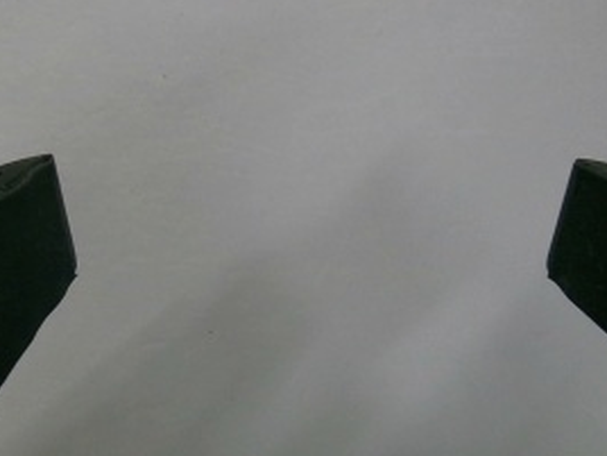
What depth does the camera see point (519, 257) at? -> 15.8 cm.
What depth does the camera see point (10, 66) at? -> 16.4 cm.
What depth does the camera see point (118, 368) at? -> 13.4 cm.
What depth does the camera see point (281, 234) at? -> 15.2 cm.
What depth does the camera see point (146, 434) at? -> 12.9 cm.
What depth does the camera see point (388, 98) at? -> 17.4 cm.
